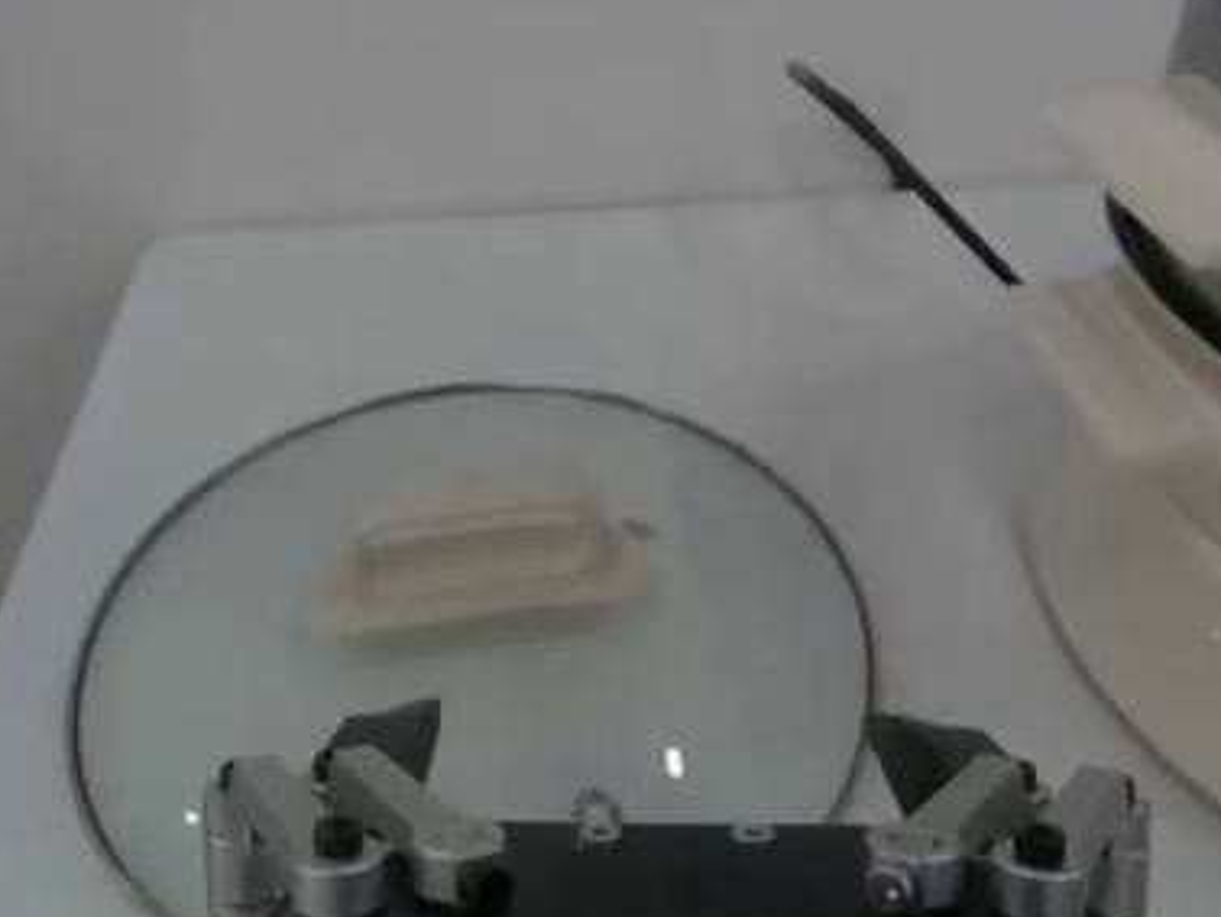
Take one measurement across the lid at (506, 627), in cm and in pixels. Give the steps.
Real size ≈ 27.8 cm
Edges: (68, 716), (843, 560)
Size in pixels = √((843 − 68)² + (716 − 560)²) = 791 px
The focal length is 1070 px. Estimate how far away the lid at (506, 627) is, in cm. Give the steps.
Distance = focal length × real size / size in pixels = 1070 × 27.8 / 791 = 37.6 cm
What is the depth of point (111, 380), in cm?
49.7
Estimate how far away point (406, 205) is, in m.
0.607
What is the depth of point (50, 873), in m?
0.315
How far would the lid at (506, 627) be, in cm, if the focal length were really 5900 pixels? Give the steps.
Distance = focal length × real size / size in pixels = 5900 × 27.8 / 791 = 207.4 cm
